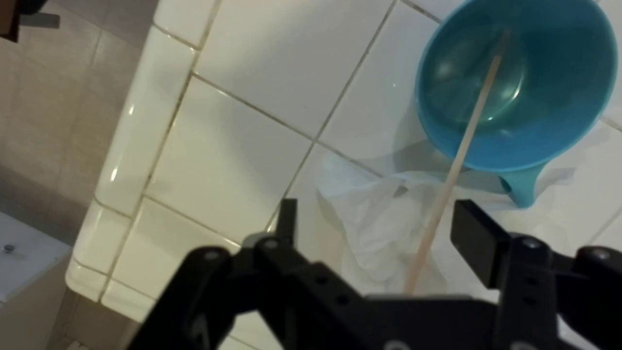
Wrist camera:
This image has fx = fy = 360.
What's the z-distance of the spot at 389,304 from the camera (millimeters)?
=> 90
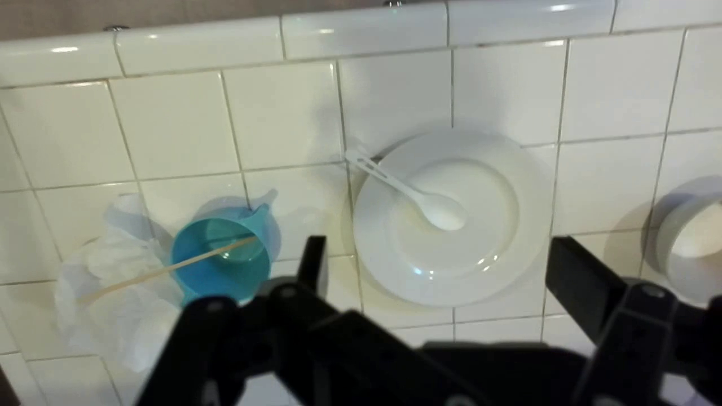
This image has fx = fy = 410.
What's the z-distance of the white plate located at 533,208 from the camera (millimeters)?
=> 442
